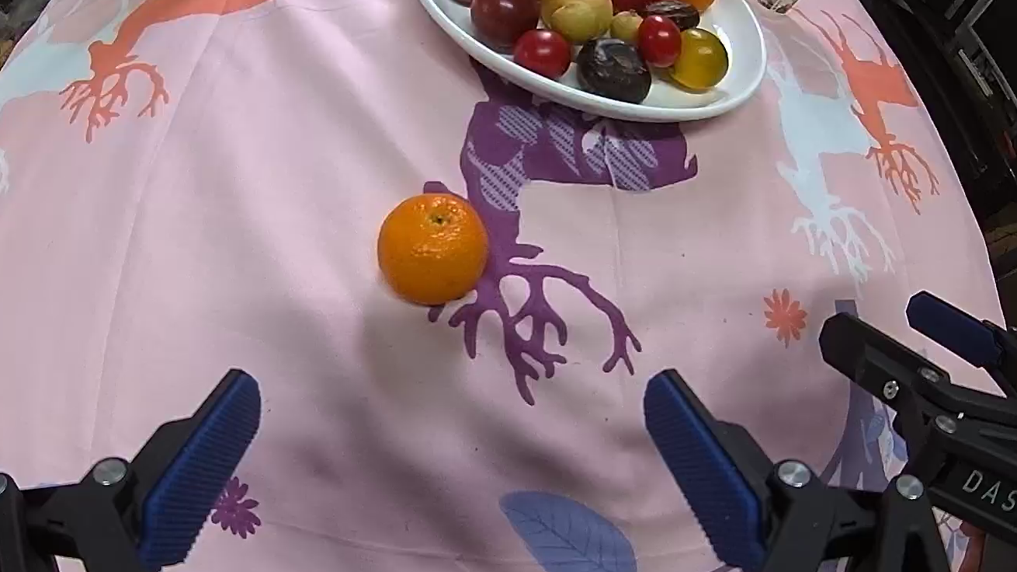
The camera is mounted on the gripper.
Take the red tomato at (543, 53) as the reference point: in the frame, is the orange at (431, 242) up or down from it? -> Down.
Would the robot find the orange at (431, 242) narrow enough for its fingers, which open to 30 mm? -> No.
